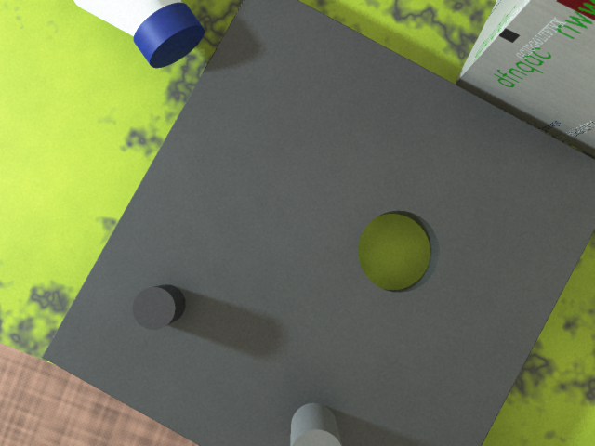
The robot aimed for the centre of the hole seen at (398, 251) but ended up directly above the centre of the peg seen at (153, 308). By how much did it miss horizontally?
roughly 110 mm
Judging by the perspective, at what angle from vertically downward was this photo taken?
roughly 3 degrees
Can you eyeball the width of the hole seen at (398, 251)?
roughly 38 mm
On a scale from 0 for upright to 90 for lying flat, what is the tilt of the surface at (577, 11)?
roughly 0 degrees
